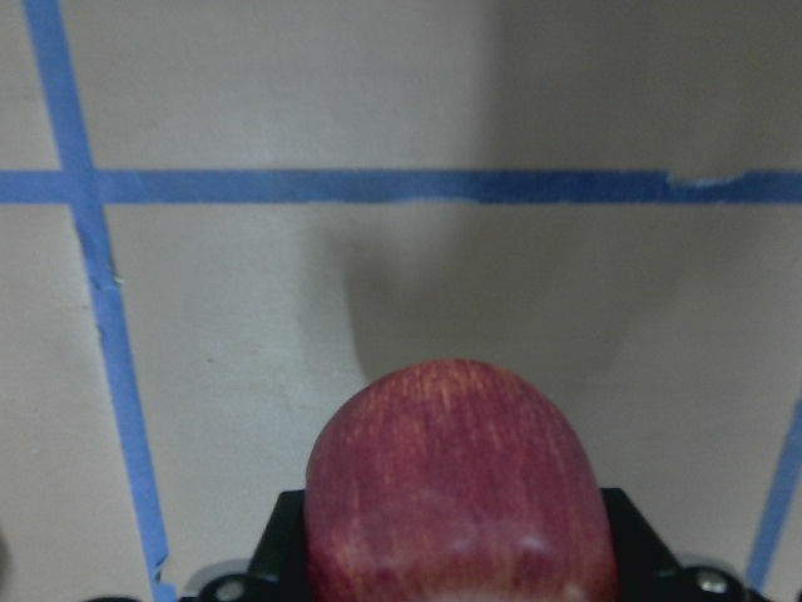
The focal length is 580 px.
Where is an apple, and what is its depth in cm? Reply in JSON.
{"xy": [453, 489], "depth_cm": 12.6}
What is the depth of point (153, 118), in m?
0.168
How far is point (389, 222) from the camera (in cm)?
18.0
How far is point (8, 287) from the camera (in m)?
0.188
